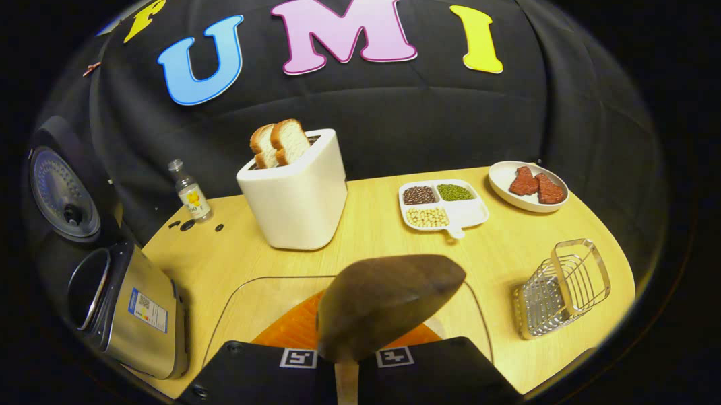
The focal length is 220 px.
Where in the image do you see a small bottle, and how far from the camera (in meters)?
(189, 192), 0.399 meters

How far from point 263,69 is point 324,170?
1.340ft

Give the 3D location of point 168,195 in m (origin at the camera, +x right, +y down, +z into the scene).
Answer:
(-0.732, -0.026, 0.585)

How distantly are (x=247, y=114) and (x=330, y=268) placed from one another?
0.50 meters

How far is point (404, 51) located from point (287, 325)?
2.167 ft

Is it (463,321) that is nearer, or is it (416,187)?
(463,321)

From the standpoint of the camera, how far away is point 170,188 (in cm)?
57.0

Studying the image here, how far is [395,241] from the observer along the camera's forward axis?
1.148 feet

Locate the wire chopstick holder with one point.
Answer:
(561, 286)

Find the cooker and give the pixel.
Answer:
(127, 307)

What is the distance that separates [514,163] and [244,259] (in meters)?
0.69

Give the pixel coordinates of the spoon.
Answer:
(383, 303)

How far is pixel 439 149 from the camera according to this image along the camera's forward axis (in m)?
0.63

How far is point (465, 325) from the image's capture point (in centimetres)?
19.9

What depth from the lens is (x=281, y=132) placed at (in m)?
0.28

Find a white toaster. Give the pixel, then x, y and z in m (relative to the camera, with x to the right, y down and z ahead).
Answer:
(298, 192), at (-0.082, -0.015, 0.279)

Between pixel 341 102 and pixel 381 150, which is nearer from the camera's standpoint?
pixel 341 102

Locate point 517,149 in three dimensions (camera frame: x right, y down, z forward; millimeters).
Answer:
(621, -229, 656)

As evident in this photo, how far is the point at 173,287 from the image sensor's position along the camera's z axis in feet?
0.67

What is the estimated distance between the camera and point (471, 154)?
654mm

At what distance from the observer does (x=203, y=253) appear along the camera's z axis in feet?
1.18

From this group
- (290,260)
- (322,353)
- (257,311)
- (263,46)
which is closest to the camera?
(322,353)
